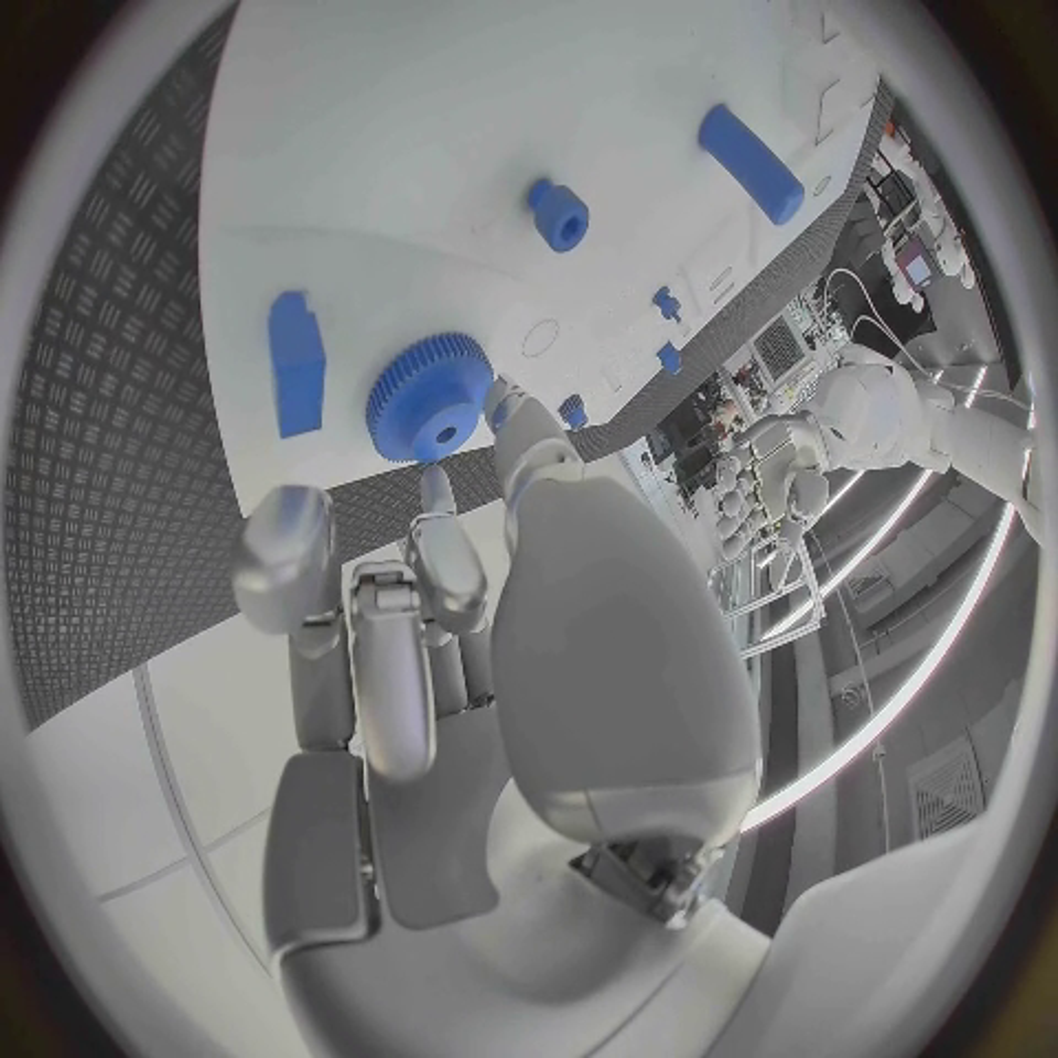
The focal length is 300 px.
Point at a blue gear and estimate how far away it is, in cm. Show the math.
Location: (428, 402)
Opposite edges: (379, 451), (481, 348)
Apparent size = sqrt((481 - 379)^2 + (451 - 348)^2) = 145 px
Actual size: about 5.5 cm
Distance from the camera = focal length * actual size / apparent size = 300 * 5.5 / 145 = 11.4 cm
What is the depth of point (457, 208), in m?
0.063
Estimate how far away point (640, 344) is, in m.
0.223
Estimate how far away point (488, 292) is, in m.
0.101
